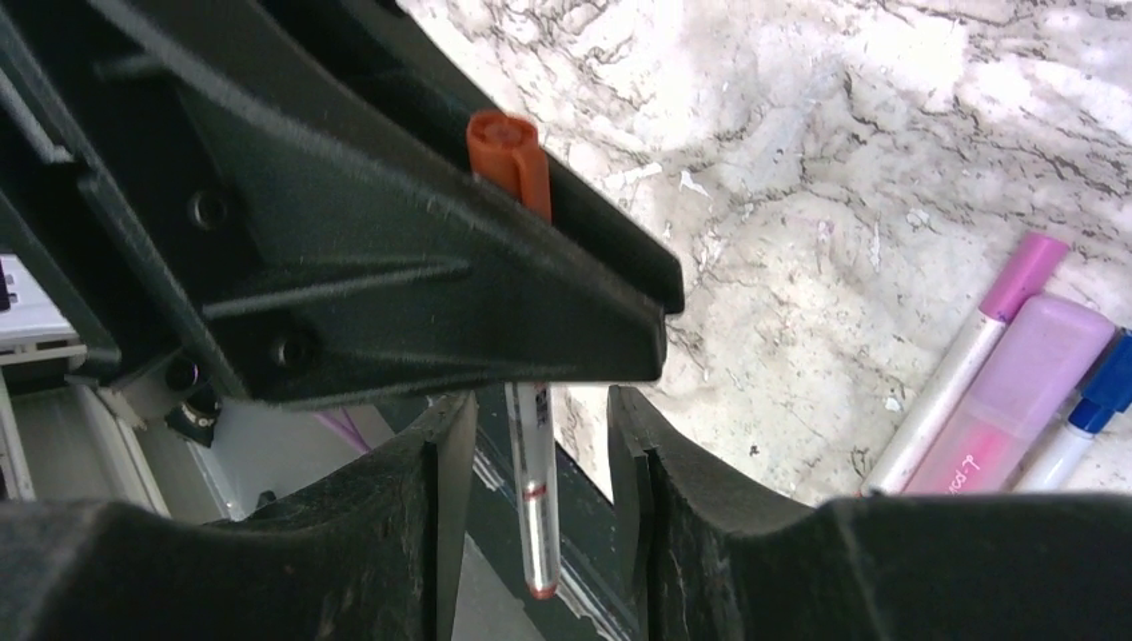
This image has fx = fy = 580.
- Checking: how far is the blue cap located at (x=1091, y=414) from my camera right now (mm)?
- approximately 183 mm
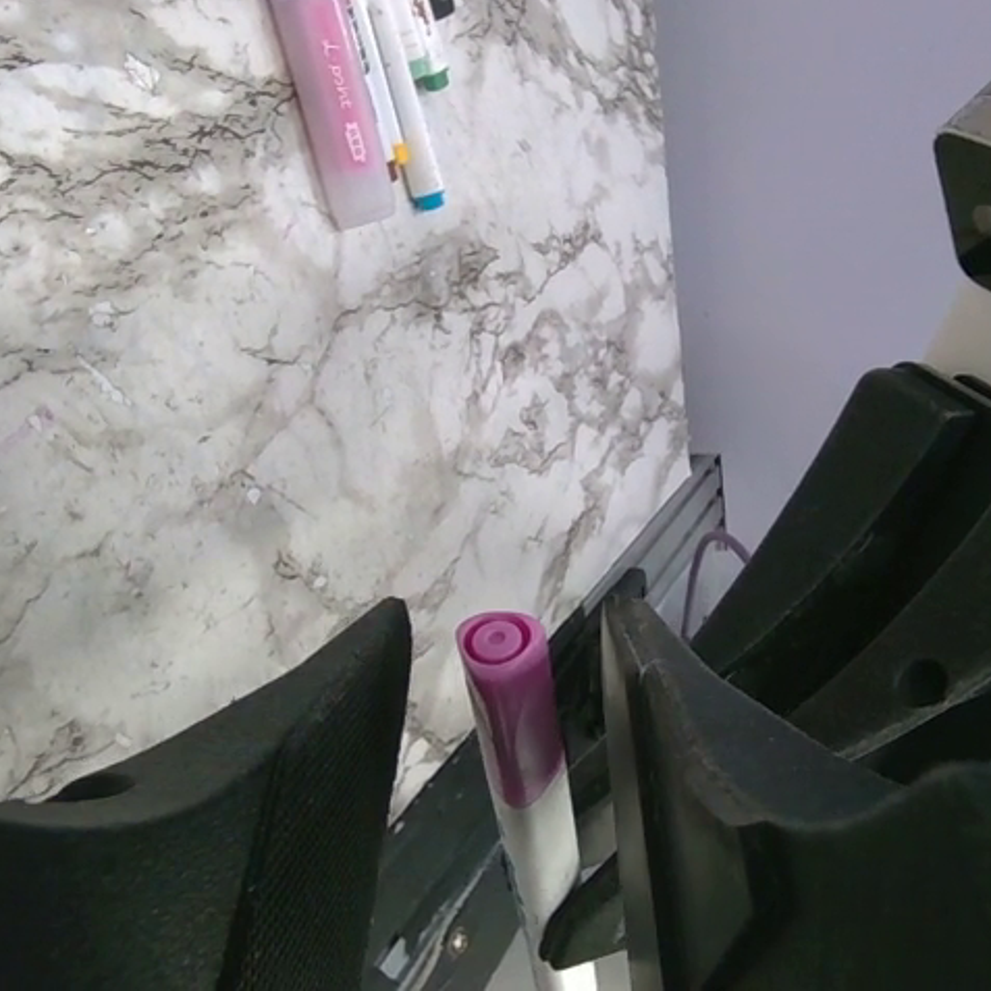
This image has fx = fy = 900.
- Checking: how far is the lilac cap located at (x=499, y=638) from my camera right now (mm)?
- approximately 123 mm
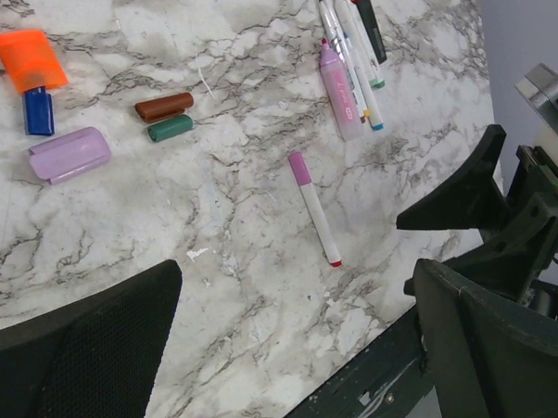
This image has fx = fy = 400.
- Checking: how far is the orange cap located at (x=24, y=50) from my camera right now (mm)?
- approximately 220 mm
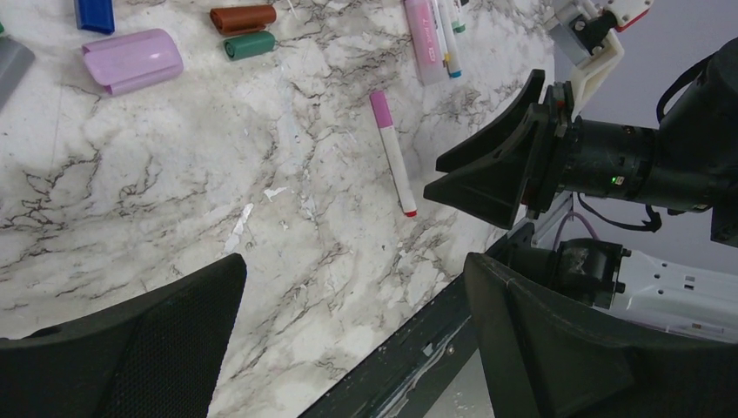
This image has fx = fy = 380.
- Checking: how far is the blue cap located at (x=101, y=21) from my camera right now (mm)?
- approximately 173 mm
